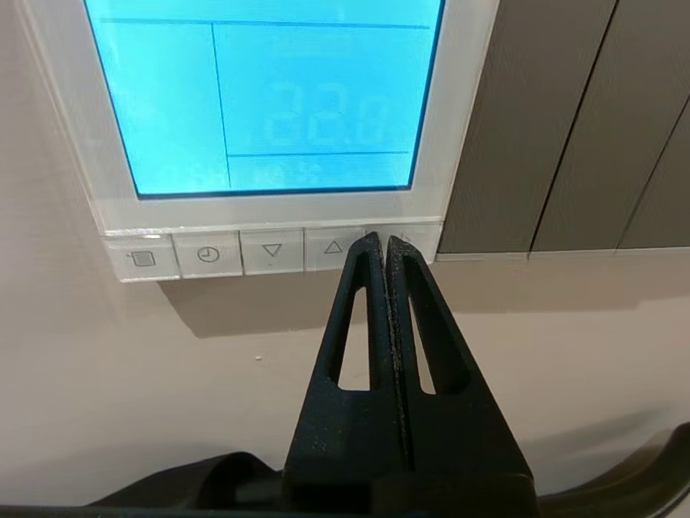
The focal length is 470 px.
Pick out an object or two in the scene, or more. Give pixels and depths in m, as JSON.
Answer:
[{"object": "up-arrow button", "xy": [332, 249], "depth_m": 0.124}, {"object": "white-framed control panel", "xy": [273, 209], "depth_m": 0.114}]

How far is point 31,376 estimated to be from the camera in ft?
0.54

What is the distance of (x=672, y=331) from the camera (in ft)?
0.69

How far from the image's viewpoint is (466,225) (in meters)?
0.13

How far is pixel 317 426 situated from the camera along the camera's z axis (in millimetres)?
74

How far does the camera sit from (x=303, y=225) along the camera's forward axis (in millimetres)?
118

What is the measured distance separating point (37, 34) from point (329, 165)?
0.06 meters

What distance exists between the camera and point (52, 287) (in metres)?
0.14

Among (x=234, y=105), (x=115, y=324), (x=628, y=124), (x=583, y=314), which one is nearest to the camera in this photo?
(x=234, y=105)

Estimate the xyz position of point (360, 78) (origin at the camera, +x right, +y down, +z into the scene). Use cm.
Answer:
(0.3, -3.7, 9.6)

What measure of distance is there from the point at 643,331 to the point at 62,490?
0.28 m

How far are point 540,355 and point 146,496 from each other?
6.86 inches

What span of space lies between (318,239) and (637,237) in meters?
0.10

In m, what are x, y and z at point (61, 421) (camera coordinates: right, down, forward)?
(-0.113, 0.065, 0.183)

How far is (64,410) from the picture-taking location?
17.9 cm

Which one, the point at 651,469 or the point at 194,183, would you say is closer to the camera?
the point at 194,183

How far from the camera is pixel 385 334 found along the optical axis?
3.68 inches

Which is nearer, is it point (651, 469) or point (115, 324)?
point (115, 324)
